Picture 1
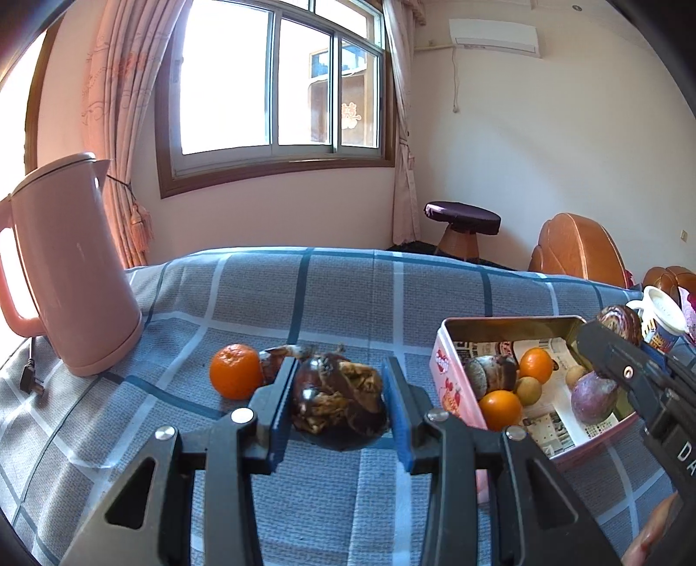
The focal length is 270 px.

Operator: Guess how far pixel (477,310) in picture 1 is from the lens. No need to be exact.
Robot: 266 millimetres
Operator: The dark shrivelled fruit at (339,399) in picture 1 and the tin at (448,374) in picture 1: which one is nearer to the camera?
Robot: the dark shrivelled fruit
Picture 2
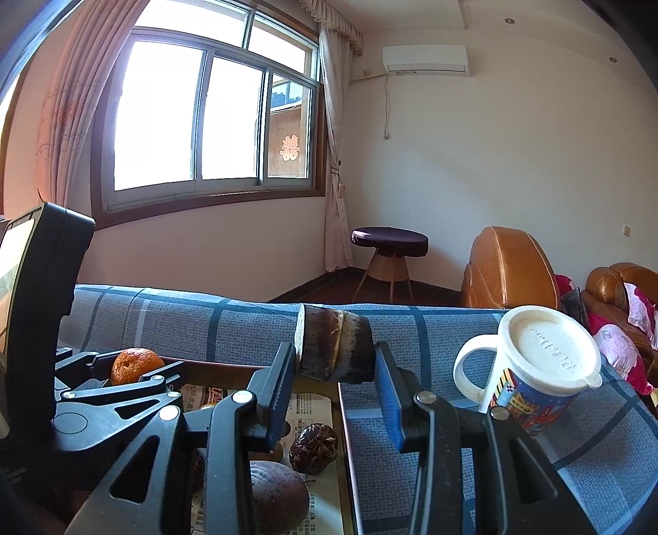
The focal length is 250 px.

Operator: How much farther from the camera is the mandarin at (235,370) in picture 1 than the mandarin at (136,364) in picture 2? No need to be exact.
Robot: 61 millimetres
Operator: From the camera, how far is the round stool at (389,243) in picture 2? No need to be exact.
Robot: 1756 millimetres
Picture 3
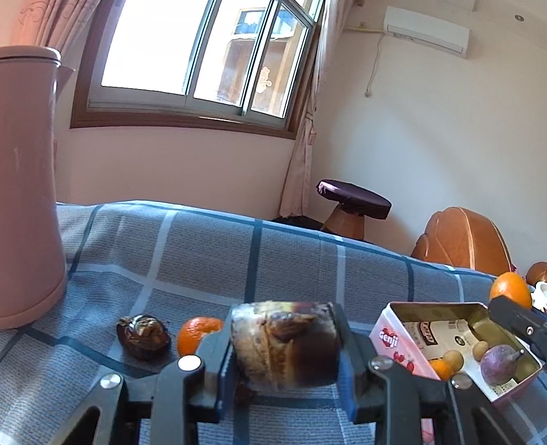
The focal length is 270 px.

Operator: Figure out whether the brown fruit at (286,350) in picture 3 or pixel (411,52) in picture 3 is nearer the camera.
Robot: the brown fruit at (286,350) in picture 3
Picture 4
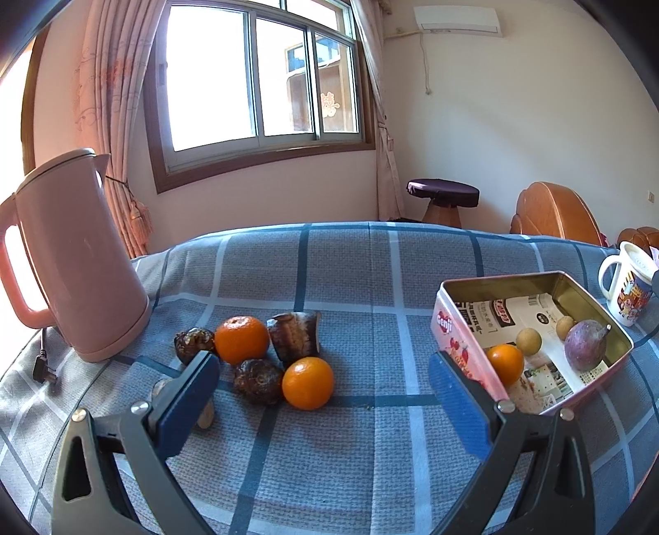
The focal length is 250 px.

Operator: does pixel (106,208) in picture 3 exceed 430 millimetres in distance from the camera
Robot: no
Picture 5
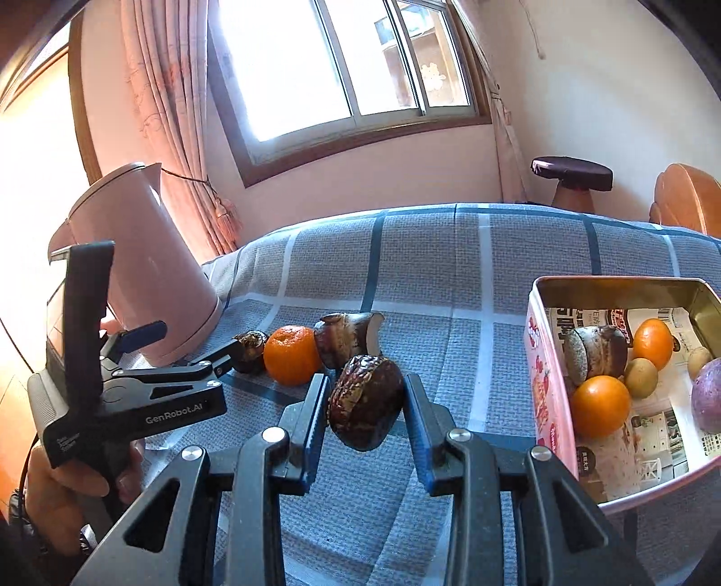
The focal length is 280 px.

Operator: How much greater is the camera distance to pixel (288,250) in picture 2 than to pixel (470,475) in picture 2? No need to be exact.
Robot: 1817 millimetres
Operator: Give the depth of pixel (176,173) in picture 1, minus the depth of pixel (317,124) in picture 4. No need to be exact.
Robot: -657 millimetres
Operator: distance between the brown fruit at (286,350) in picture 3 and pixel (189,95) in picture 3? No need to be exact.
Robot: 1404 millimetres
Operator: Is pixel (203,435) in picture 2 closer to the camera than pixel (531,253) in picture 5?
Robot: yes
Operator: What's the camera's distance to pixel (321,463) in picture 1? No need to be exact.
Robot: 154 millimetres
